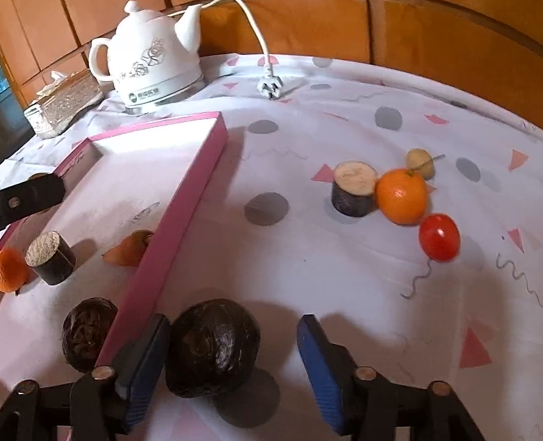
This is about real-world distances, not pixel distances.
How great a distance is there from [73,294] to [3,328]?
0.086 meters

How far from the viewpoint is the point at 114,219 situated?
0.198 m

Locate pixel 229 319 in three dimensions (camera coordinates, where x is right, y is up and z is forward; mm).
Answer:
(-16, -40, 104)

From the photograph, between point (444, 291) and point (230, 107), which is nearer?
point (444, 291)

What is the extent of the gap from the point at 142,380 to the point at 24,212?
9.9 cm

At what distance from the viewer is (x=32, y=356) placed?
114mm

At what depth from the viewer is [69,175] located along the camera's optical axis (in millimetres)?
251

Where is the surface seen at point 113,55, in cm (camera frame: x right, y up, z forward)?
(-23.3, 26.9, 32.1)

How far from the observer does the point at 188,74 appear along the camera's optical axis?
379 mm

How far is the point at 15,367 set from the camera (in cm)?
10.6

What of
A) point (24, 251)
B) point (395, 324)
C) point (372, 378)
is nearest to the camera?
point (372, 378)

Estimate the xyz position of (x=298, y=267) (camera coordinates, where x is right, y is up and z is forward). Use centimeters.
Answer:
(1.6, -2.7, 15.8)

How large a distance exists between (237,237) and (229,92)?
0.280 metres

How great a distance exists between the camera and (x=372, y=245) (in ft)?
0.550

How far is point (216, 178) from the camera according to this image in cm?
22.0

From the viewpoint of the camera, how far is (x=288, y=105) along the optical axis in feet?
0.930

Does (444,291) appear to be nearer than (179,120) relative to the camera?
Yes

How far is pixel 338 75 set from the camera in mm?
363

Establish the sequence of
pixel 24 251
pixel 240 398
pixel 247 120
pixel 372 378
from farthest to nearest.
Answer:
pixel 247 120 → pixel 24 251 → pixel 240 398 → pixel 372 378

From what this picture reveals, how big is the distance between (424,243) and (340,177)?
0.071 meters

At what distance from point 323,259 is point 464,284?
0.323 feet

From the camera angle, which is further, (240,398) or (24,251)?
(24,251)

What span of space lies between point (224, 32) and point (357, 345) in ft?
1.686
